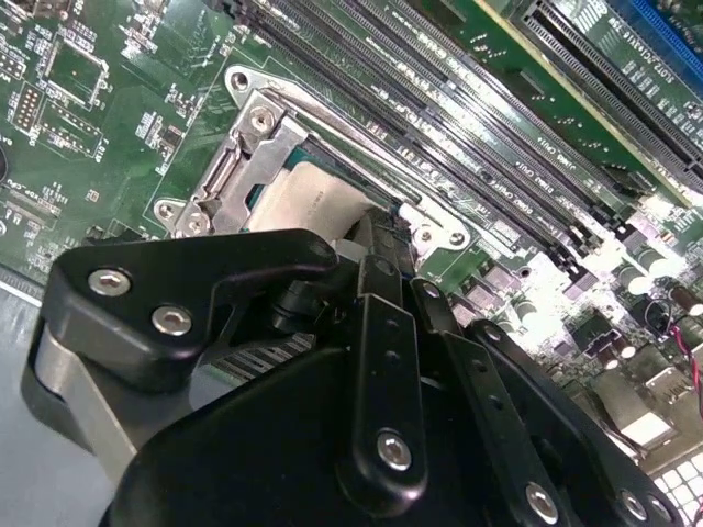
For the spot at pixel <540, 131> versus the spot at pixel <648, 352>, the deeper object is the spot at pixel <648, 352>.
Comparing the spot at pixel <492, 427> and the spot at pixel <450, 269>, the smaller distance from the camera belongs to the spot at pixel <492, 427>.
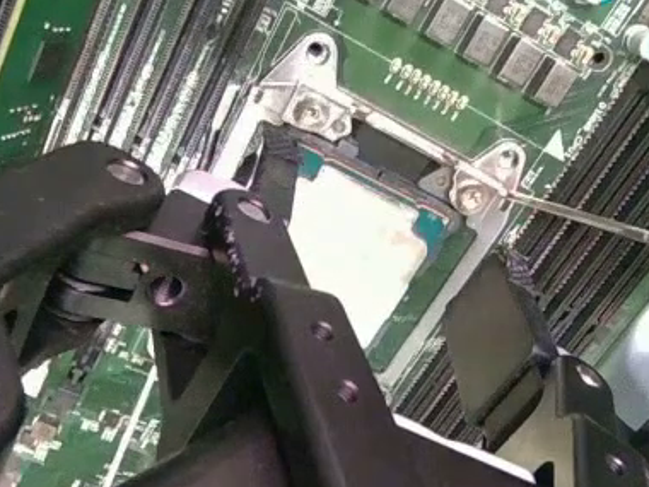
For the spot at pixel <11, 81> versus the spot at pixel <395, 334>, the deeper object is the spot at pixel <395, 334>.
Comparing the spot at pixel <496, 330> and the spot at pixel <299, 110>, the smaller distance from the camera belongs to the spot at pixel <496, 330>.
